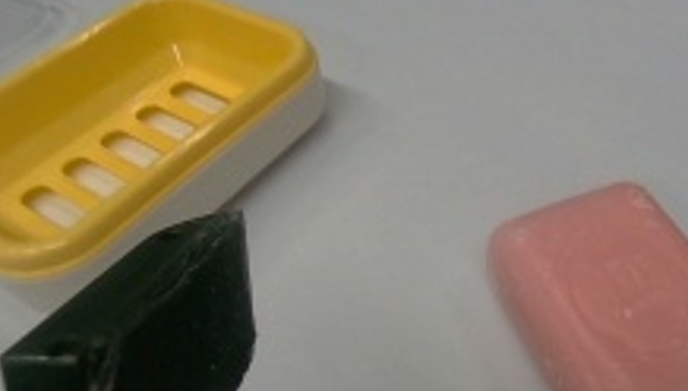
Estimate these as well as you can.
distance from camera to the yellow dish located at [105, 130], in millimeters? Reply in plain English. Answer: From where the picture was taken, the yellow dish located at [105, 130] is about 284 mm away.
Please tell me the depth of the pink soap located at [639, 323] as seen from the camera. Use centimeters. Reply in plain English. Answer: Seen from the camera, the pink soap located at [639, 323] lies at a depth of 16.4 cm.
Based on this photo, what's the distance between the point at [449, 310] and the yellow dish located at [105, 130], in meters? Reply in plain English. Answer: As the crow flies, the point at [449, 310] to the yellow dish located at [105, 130] is 0.154 m.
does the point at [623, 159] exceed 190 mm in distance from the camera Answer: Yes.
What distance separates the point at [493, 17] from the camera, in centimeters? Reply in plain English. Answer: The point at [493, 17] lies at roughly 32.1 cm from the camera.
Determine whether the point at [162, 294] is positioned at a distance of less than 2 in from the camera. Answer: No.
